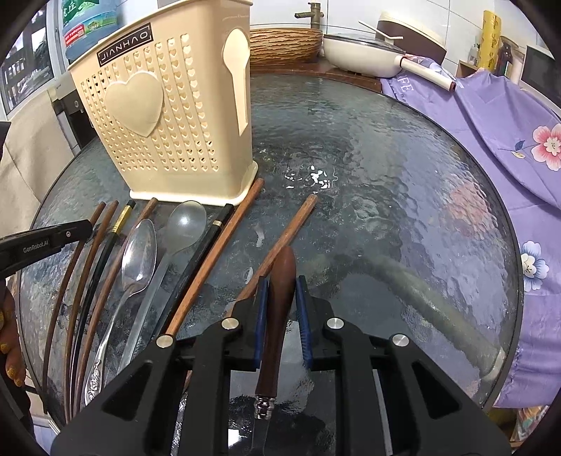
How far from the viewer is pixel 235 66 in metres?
0.11

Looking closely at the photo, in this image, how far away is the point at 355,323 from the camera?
4.61 inches

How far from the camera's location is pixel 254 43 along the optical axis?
0.50m

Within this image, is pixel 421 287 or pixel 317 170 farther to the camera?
pixel 317 170

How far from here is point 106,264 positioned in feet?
0.46

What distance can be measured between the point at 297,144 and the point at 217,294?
185mm

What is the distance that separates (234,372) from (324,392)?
0.05m

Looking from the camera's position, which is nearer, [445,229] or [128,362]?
[128,362]

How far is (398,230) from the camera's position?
0.525 feet

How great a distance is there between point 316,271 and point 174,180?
0.440 ft

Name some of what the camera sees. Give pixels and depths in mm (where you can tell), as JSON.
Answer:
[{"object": "wooden knife handle", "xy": [280, 281], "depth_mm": 119}, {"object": "metal spoon", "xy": [138, 253], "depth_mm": 127}, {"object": "clear plastic spoon", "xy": [186, 221]}, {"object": "cream utensil holder", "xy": [168, 123], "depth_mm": 119}, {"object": "glass desk", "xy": [385, 175]}]

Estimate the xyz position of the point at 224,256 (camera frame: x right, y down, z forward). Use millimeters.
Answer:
(-39, 21, 148)

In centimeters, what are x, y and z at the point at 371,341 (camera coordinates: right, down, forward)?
(3.4, 4.3, 6.8)

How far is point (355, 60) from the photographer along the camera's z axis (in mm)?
475

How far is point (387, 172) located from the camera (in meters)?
0.21

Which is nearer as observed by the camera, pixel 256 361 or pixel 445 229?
pixel 256 361

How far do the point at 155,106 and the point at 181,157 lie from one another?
0.05 metres

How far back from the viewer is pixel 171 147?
13.5 centimetres
